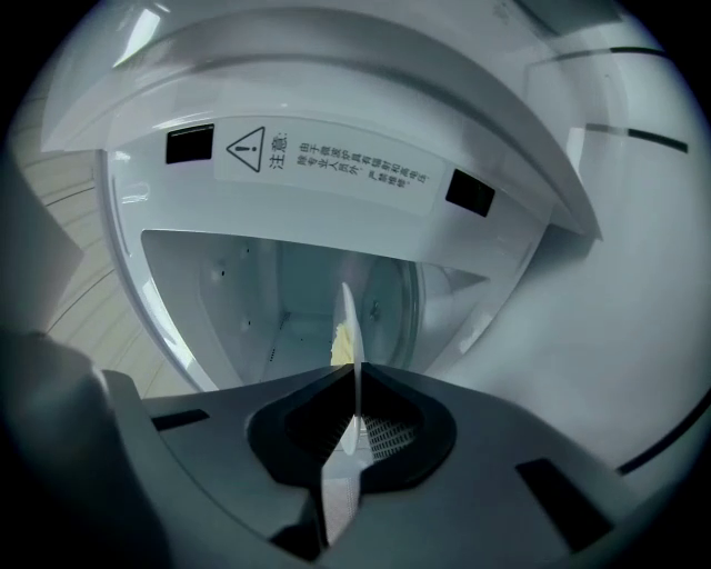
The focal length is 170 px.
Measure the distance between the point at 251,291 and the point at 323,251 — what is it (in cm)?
16.5

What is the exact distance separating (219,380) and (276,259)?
24.5cm

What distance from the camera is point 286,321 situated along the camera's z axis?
37.9 cm

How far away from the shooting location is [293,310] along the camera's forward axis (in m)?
0.405

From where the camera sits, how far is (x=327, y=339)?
0.376 m

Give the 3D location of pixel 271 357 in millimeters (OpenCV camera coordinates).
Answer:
(-170, 144, 291)

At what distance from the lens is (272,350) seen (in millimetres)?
304

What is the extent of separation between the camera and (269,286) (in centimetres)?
31.6

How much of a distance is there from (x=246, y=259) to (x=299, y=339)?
21.6 cm

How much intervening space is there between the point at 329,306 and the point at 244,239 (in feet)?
0.844

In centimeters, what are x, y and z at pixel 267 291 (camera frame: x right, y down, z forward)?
(-18.2, 1.5, 31.0)

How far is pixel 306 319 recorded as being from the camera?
0.402 metres

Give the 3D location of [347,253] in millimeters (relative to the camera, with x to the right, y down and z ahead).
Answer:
(-24, -65, 357)

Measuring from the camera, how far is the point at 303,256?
34.7cm

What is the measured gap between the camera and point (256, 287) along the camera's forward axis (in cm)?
26.5

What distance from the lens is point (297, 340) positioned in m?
0.352
